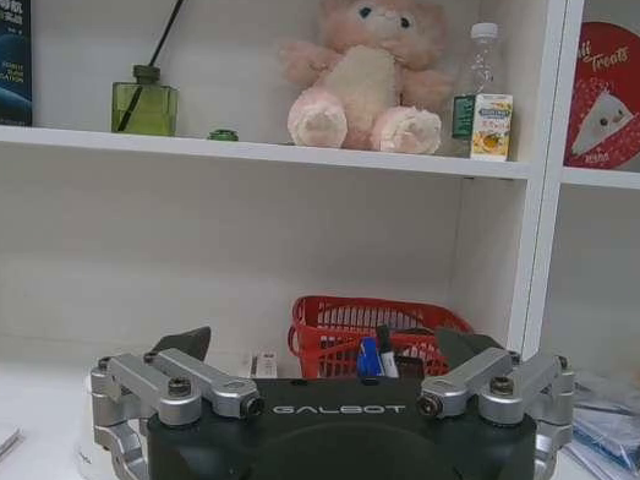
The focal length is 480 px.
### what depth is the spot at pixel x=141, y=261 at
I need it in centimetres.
78.9

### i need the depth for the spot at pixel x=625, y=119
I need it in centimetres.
69.9

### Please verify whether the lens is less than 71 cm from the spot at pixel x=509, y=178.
yes

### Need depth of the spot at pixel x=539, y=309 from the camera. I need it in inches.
22.4

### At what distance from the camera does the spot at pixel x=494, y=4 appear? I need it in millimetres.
683

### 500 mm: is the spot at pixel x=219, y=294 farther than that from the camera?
yes

